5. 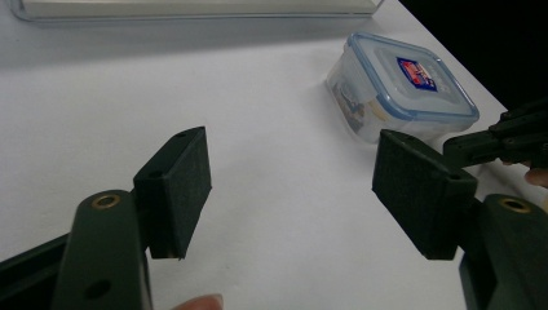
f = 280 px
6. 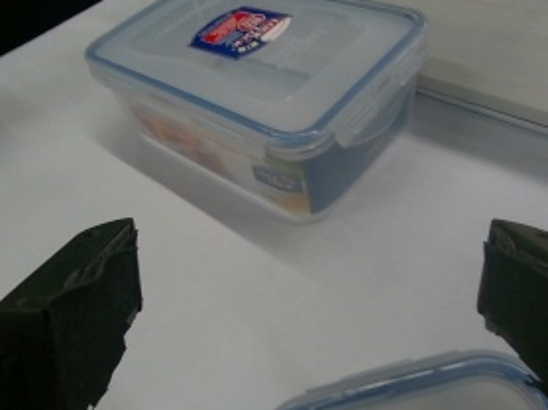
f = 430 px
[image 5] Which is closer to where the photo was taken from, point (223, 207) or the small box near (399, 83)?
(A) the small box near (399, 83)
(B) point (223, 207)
B
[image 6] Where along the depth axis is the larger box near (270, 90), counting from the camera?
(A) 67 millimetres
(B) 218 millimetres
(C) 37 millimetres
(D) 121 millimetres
B
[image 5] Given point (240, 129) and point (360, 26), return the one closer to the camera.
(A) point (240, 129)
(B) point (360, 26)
A
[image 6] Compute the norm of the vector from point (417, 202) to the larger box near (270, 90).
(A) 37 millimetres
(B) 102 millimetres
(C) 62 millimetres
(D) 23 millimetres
B
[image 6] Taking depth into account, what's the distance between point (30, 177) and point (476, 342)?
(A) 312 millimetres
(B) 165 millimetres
A
